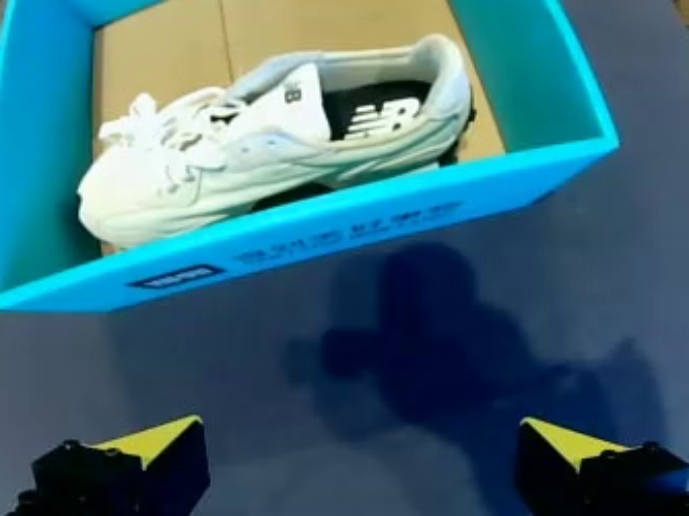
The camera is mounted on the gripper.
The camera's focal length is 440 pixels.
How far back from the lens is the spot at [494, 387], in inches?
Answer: Approximately 12.5 inches.
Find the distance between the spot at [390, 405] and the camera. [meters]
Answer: Approximately 0.320 meters.
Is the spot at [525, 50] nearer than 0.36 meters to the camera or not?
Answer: Yes.
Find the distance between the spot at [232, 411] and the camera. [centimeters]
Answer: Approximately 32.2 centimeters.
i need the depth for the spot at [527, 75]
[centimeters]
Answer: Approximately 26.3 centimeters.
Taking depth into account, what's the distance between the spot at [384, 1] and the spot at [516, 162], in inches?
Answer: Approximately 10.0 inches.
